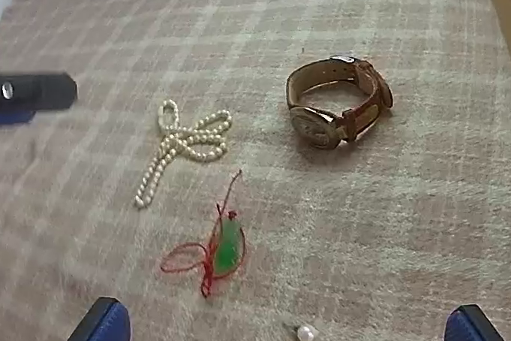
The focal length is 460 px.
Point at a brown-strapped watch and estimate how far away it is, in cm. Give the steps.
Location: (321, 127)
Opposite edges: (289, 114), (388, 86)
Apparent size = sqrt((388 - 289)**2 + (114 - 86)**2) = 103 px
Real size ~ 5.9 cm
Depth = focal length * real size / apparent size = 460 * 5.9 / 103 = 26.3 cm
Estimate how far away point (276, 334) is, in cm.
20.8
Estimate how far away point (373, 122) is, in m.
0.259
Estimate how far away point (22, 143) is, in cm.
35.7
